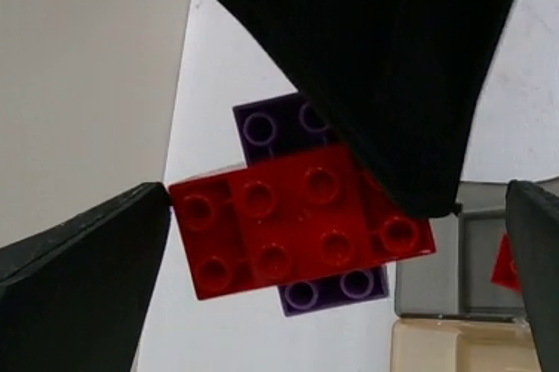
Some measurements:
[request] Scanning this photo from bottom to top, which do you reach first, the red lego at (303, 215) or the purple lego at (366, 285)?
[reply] the purple lego
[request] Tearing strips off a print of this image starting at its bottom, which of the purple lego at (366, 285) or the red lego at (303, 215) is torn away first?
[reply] the purple lego
